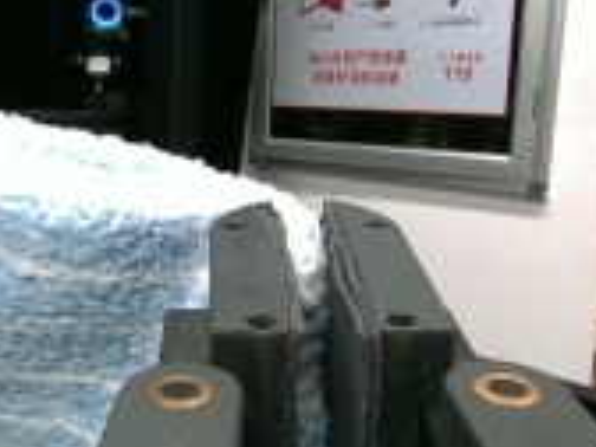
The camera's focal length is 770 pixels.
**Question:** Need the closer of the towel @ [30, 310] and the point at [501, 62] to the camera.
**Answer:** the towel @ [30, 310]

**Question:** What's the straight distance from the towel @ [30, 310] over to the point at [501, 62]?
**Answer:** ~125.5 centimetres

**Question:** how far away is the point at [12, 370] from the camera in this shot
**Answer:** ~15.6 centimetres

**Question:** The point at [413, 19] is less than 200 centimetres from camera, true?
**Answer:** yes

